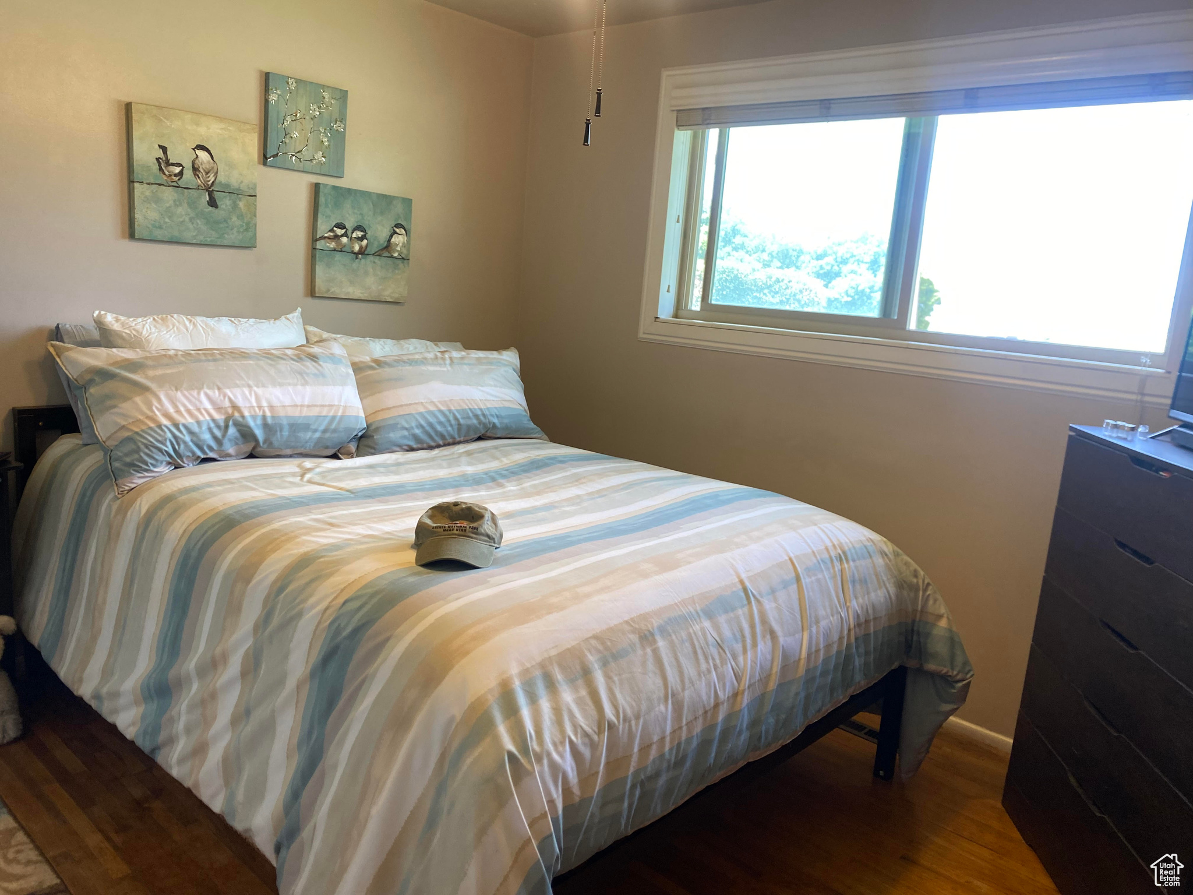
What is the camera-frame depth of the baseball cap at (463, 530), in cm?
156.9
